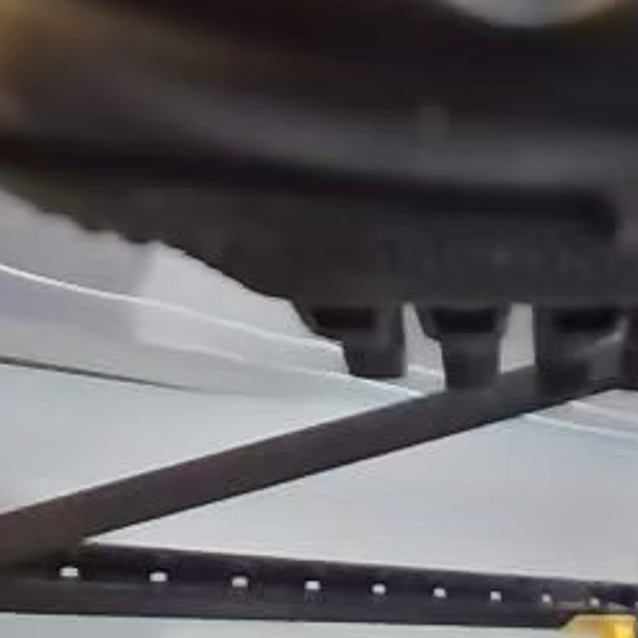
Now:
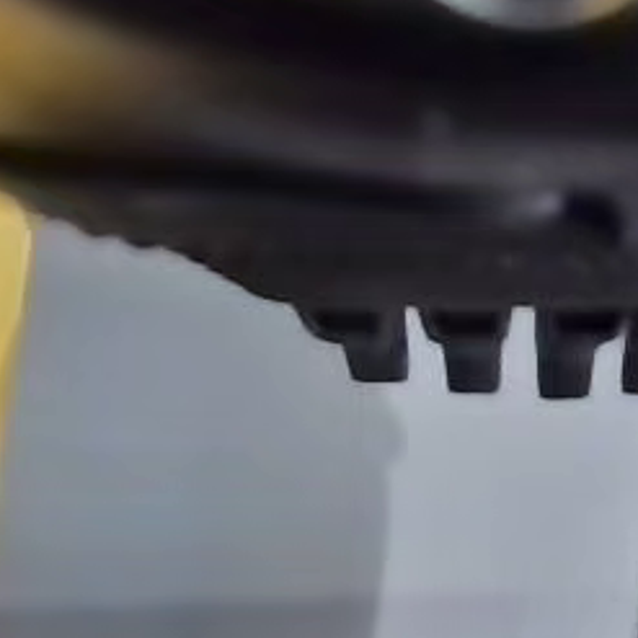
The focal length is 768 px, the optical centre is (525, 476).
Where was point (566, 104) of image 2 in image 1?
on the gripper
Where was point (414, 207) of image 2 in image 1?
on the gripper
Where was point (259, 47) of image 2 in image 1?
on the gripper
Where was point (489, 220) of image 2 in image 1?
on the gripper
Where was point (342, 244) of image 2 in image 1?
on the gripper
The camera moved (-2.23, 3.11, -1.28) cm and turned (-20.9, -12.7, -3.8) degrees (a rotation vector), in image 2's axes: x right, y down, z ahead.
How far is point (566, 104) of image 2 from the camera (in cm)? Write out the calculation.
In image 1: it moves with the camera, so can't triangulate
Depth: about 4.3 cm
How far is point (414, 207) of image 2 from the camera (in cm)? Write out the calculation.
In image 1: it moves with the camera, so can't triangulate
Depth: about 5.3 cm
